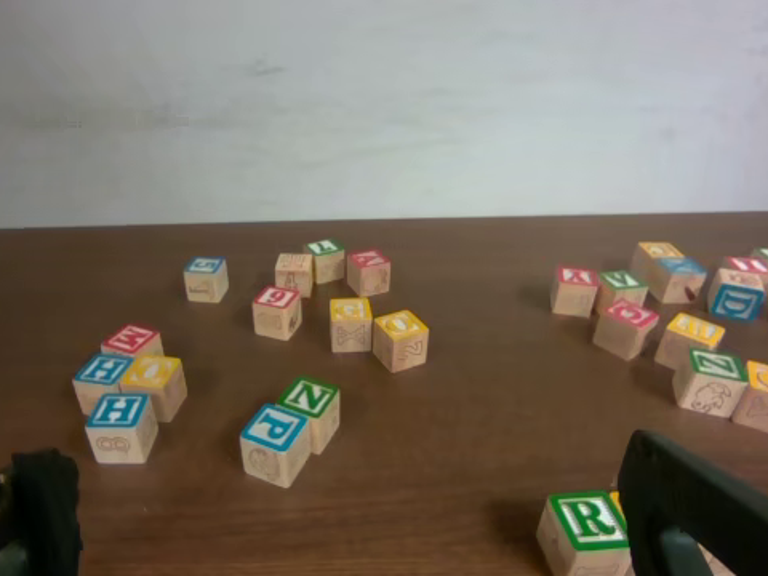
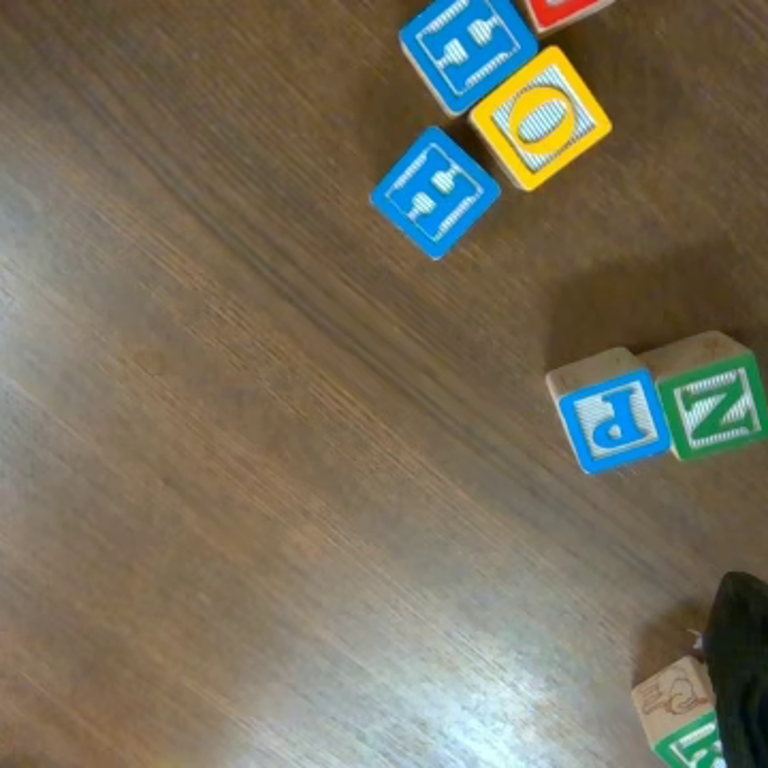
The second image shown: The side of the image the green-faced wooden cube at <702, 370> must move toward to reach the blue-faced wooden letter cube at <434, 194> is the left.
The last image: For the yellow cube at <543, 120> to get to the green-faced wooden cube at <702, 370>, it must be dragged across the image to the right.
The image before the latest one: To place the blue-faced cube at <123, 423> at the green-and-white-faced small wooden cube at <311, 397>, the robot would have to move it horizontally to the right in the image.
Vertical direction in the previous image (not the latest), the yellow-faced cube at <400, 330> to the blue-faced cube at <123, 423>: down.
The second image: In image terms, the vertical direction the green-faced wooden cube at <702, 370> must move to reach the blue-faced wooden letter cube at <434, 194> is up.
